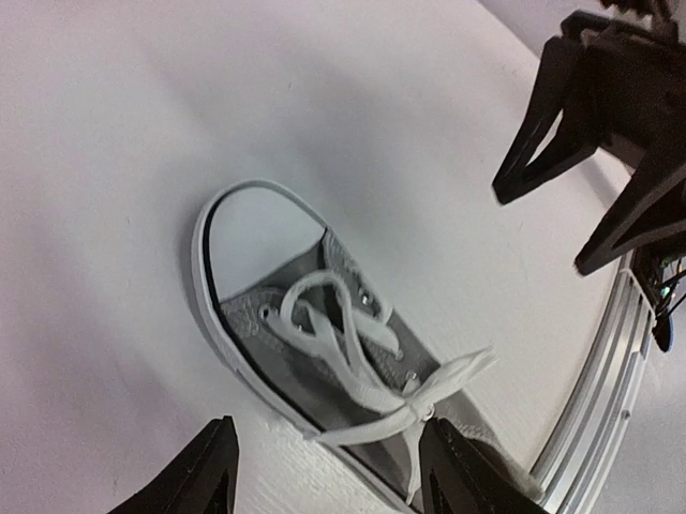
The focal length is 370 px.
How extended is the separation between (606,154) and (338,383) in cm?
55.8

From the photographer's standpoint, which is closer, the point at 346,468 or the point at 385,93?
the point at 346,468

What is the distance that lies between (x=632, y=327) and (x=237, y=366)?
1.378 feet

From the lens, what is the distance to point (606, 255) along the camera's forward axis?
10.5 centimetres

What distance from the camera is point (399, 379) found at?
0.546 feet

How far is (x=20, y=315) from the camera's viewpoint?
15.5cm

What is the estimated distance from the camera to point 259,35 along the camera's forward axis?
0.28 meters

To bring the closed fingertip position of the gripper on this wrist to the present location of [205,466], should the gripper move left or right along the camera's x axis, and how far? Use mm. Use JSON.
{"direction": "left", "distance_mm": 29}

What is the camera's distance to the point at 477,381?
239 millimetres

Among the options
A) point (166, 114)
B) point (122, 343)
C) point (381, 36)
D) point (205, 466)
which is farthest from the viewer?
point (381, 36)

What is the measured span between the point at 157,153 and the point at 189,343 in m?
0.12

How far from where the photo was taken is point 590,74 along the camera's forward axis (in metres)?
0.12

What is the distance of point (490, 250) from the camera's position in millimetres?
285

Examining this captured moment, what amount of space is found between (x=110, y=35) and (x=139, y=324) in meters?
0.25

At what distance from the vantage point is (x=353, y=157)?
267mm

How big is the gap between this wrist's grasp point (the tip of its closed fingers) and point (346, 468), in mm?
123

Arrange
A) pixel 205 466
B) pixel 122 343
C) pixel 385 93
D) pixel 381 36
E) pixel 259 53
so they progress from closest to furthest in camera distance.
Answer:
pixel 205 466 → pixel 122 343 → pixel 259 53 → pixel 385 93 → pixel 381 36

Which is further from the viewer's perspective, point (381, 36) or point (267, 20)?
point (381, 36)

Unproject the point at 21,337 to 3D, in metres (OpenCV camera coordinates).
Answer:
(-0.177, 0.050, 0.151)

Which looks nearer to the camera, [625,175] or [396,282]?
[396,282]

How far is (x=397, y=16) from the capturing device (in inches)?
14.54

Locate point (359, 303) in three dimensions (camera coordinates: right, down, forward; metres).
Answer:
(0.013, 0.026, 0.177)

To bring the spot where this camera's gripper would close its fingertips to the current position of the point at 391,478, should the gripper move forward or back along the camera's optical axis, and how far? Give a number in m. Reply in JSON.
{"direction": "forward", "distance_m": 0.075}

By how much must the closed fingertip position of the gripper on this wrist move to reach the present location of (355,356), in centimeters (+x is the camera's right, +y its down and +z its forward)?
(1.0, -0.3, 7.1)

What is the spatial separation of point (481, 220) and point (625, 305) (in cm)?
23.1

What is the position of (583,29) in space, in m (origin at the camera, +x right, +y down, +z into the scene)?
(0.120, -0.106, 0.124)

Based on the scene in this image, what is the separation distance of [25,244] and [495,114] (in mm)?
441
